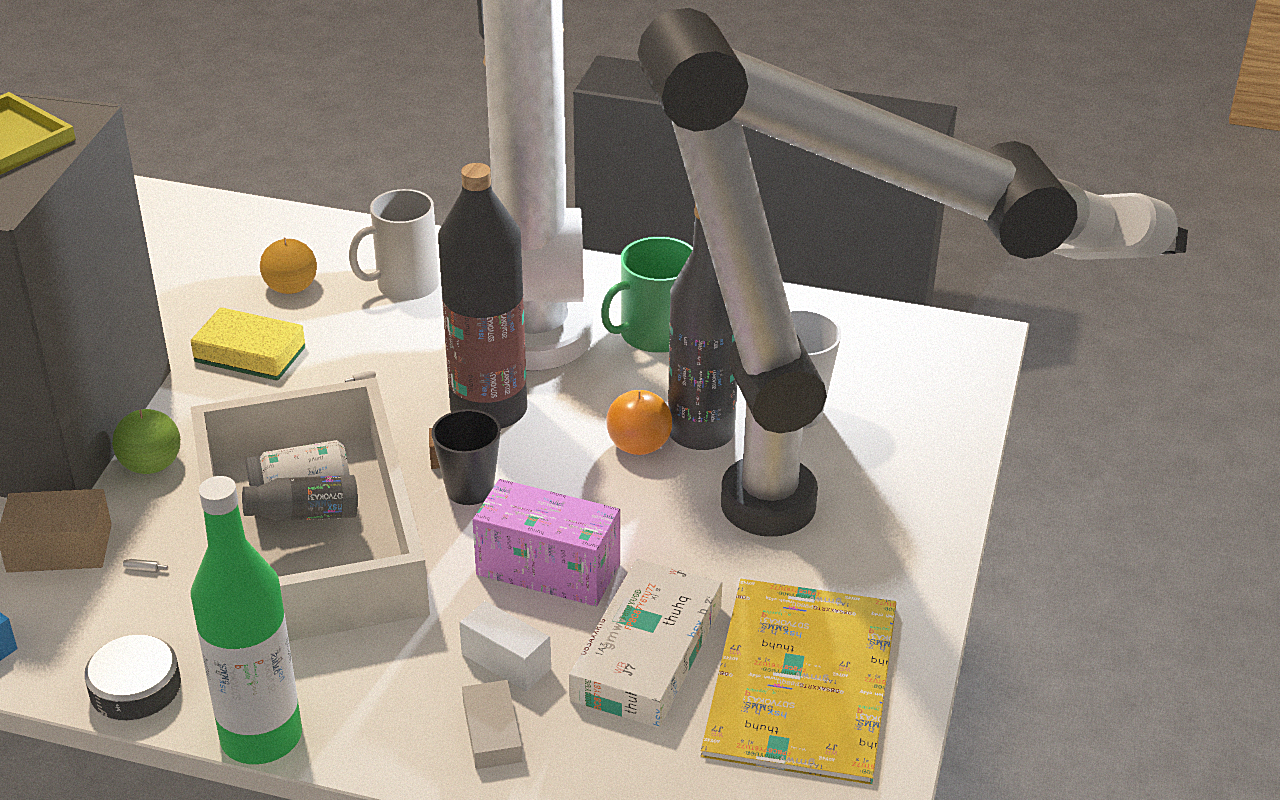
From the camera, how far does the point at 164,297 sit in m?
2.257

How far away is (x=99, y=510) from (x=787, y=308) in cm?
72.9

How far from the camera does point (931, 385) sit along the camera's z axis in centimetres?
213.0

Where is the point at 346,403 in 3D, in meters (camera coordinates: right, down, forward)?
(-0.320, 0.004, 2.005)

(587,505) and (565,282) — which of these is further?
(565,282)

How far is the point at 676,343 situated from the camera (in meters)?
1.964

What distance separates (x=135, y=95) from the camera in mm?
4314

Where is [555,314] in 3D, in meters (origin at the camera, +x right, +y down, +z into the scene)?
(-0.098, -0.099, 2.142)

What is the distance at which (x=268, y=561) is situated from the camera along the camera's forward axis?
1.885 metres

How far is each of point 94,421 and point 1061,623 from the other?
165.4cm

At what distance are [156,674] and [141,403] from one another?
0.449 m

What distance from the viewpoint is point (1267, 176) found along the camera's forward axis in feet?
13.344

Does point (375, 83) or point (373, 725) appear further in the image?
point (375, 83)

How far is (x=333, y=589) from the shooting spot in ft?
5.826

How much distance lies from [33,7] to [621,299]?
9.999ft

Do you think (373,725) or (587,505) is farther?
(587,505)

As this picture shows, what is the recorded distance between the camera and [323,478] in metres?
1.871
